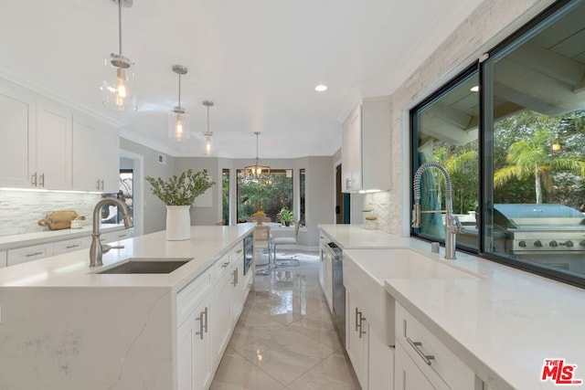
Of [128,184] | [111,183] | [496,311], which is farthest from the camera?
[128,184]

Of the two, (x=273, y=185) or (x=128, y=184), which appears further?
(x=273, y=185)

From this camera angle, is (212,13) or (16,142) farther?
(16,142)

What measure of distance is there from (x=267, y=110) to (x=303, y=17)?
2.19 m

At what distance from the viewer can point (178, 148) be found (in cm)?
734

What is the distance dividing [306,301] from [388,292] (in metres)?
2.70

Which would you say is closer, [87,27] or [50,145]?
[87,27]

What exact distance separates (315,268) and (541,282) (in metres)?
4.54

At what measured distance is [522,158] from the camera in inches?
61.6

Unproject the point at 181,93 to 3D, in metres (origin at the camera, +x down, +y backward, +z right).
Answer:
(-1.20, -3.54, -1.32)

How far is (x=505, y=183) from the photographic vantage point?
5.57 feet

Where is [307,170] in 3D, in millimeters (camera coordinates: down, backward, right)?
(-653, -7902, 399)

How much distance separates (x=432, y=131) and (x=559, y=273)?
165 centimetres

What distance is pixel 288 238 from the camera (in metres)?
5.96

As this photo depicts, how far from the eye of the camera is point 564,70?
132cm

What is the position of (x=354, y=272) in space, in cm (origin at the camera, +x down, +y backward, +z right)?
(49, -189, 39)

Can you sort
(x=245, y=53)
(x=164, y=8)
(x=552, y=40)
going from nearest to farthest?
(x=552, y=40), (x=164, y=8), (x=245, y=53)

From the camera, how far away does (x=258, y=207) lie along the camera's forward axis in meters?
8.41

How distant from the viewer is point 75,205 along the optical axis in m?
4.21

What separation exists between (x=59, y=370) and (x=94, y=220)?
26.8 inches

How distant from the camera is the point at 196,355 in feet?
5.20

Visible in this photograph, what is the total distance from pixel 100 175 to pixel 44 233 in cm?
118

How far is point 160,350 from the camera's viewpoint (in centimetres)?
121
